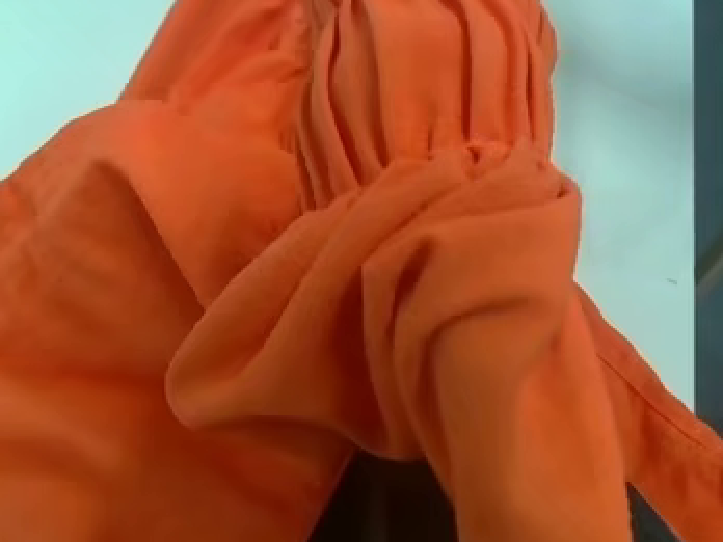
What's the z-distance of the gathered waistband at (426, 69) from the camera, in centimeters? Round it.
9 cm
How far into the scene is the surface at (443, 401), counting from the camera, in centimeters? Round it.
6 cm
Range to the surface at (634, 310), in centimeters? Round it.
31 cm
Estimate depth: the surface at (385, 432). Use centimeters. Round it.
7 cm
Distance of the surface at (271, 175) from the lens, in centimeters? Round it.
10 cm
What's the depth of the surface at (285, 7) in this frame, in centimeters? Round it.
13 cm
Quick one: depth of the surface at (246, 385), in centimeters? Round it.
8 cm
